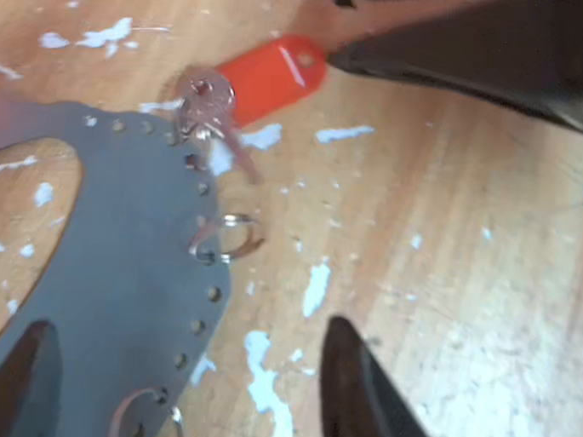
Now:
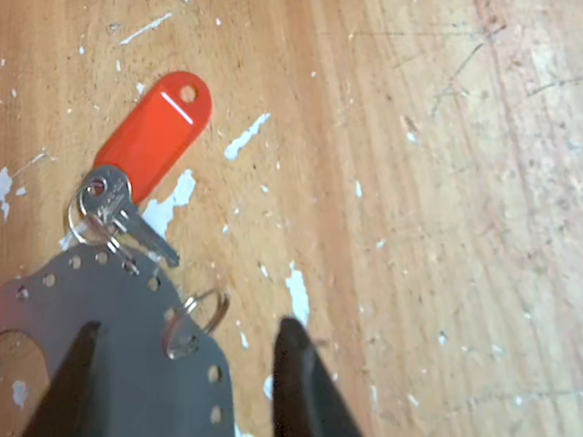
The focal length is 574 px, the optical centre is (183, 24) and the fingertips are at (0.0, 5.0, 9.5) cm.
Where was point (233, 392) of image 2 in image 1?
[219, 320]
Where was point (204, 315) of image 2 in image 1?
[231, 242]
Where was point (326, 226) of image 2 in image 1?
[371, 249]
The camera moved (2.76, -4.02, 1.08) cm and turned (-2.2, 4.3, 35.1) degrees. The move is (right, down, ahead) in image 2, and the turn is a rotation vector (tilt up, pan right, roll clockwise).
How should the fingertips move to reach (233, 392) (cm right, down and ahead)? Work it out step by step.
Match in image 1: (219, 320)
Lens distortion: small
With the camera's turn undone = (219, 320) rotated by (2.2, -4.3, -35.1) degrees = (331, 231)
Shift in y = 231 − 392 = -161 px
Pixels from centre = 231 − 24 = 207 px
Depth = (focal length × move down − pixels from centre × move ahead) / shift = (574 × (-4.02) − 207 × 1.08) / (-161) = (-2307.48 − 223.56) / (-161) = -2531.04 / (-161) = 15.7 cm
Right of the camera ≈ 1.4 cm
Down from the camera ≈ 9.5 cm
Offset = (right, down, depth) − fingertips = (1.4, 9.5, 15.7) − (0.0, 5.0, 9.5) = (1.4, 4.5, 6.2) cm
If I closed now, would that point be between the fingertips? no
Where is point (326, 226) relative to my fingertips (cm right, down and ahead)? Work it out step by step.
Match in image 1: (371, 249)
Lens distortion: small
With the camera's turn undone = (371, 249) rotated by (2.2, -4.3, -35.1) degrees = (410, 89)
Shift in y = 89 − 226 = -137 px
Pixels from centre = 89 − 24 = 65 px
Depth = (focal length × move down − pixels from centre × move ahead) / shift = (574 × (-4.02) − 65 × 1.08) / (-137) = (-2307.48 − 70.2) / (-137) = -2377.68 / (-137) = 17.4 cm
Right of the camera ≈ 4.3 cm
Down from the camera ≈ 5.7 cm
Offset = (right, down, depth) − fingertips = (4.3, 5.7, 17.4) − (0.0, 5.0, 9.5) = (4.3, 0.7, 7.9) cm
If I closed now, would that point be between the fingertips? no
